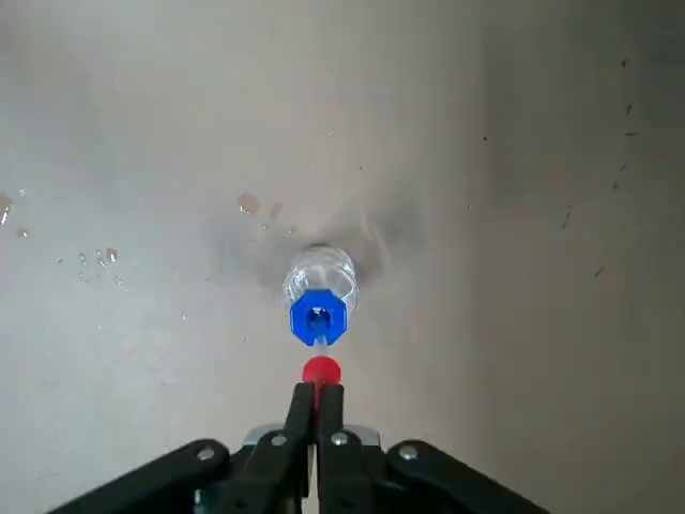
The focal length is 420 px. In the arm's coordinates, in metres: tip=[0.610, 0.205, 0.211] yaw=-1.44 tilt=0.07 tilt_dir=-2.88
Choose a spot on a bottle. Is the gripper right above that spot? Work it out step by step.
Bottle: pixel (319, 284)
Where the gripper would land: (329, 318)
Offset right in the picture ≈ -0.007 m
Offset up in the picture ≈ 0.017 m
Picture right, in the arm's axes = (cos(yaw), sin(yaw)) = (cos(-1.44), sin(-1.44)) = (0.130, -0.991)
Picture up, in the arm's axes = (-sin(yaw), cos(yaw)) = (0.991, 0.130)
Move = offset right × picture right + offset up × picture up = -0.007 × (0.130, -0.991) + 0.017 × (0.991, 0.130) = (0.016, 0.009) m
Target = tip + move = (0.610, 0.205) + (0.016, 0.009) = (0.626, 0.214) m
Length of the move = √(0.016² + 0.009²) = 0.018 m
Lined up (within 0.02 m)? 0.018 < 0.02, so yes
